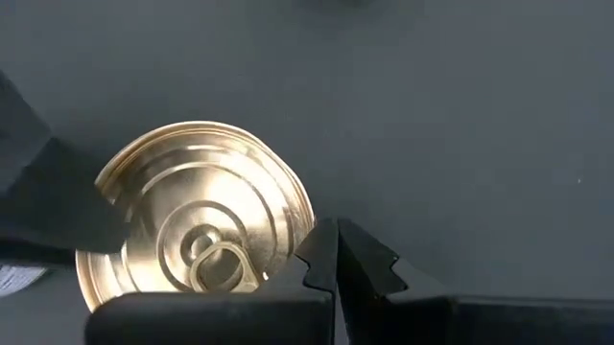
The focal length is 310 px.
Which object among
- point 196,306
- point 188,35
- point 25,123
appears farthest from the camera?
point 188,35

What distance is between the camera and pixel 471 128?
0.481ft

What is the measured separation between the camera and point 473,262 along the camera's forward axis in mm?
141

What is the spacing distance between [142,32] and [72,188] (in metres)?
0.107

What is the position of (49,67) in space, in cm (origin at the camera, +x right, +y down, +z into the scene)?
(-13.9, -5.7, 16.5)

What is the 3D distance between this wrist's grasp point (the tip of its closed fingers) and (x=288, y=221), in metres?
0.020

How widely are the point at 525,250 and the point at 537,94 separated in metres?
0.073

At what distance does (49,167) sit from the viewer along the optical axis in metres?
0.087

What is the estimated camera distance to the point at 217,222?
0.117m

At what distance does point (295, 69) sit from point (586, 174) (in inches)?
5.68

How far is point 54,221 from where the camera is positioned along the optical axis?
0.293 feet

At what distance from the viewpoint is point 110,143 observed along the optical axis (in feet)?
0.521

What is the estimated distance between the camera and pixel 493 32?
0.492 ft

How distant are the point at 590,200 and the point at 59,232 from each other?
0.680 ft

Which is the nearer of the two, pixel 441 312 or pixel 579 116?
pixel 441 312

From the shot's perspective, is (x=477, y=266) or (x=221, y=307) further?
(x=477, y=266)

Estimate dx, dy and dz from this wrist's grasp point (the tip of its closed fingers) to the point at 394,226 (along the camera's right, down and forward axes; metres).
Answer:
(0.029, 0.006, 0.036)

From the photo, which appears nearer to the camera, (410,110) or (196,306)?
(196,306)

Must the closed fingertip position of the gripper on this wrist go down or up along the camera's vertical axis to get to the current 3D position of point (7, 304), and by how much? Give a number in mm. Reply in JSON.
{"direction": "down", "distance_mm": 47}

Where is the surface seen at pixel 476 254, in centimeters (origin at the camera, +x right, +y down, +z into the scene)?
(7.6, 3.7, 14.1)

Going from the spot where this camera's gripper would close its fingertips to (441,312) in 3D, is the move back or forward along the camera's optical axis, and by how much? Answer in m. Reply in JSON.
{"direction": "back", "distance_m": 0.070}

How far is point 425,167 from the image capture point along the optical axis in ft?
0.480

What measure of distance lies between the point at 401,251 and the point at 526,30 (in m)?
0.122

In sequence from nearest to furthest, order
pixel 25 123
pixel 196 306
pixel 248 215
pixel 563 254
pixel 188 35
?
1. pixel 196 306
2. pixel 25 123
3. pixel 248 215
4. pixel 563 254
5. pixel 188 35

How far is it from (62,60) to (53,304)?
126mm

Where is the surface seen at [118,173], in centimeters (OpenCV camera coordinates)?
(-7.1, 0.0, 11.5)

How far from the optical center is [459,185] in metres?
0.145
